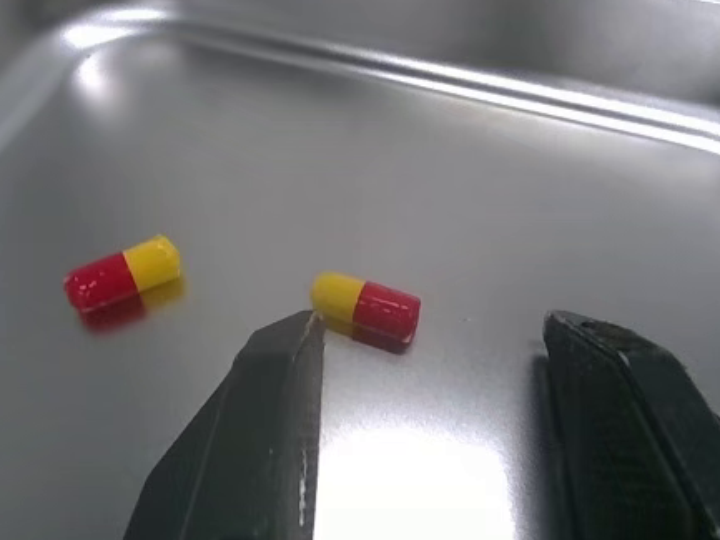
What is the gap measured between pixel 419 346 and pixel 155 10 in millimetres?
105

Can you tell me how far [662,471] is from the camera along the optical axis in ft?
0.201

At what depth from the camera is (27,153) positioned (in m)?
0.134

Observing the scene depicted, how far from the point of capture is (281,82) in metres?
0.148

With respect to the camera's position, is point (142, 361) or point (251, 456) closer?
point (251, 456)

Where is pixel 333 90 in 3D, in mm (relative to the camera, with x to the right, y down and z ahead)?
(-6, -40, 147)

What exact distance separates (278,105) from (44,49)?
0.174 ft

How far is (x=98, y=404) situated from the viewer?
0.334 feet

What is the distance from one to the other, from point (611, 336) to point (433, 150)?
0.209 ft

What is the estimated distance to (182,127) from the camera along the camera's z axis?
0.456ft

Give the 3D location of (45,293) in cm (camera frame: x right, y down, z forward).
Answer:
(-5.3, 0.4, 11.3)

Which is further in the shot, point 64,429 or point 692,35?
point 692,35

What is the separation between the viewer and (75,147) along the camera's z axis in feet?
0.443

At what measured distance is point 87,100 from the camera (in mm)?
144

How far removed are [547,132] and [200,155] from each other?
0.240ft

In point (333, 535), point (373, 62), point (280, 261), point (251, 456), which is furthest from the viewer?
point (373, 62)

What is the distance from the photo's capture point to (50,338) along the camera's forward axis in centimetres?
10.8

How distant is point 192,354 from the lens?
10.7 centimetres

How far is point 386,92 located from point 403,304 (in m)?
0.063

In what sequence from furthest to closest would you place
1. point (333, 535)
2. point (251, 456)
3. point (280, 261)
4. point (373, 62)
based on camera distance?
point (373, 62) > point (280, 261) > point (333, 535) > point (251, 456)

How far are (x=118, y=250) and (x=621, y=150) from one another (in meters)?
0.103

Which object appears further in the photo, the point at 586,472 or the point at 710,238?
the point at 710,238

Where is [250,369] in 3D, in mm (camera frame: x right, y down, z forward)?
(-13, 12, 77)
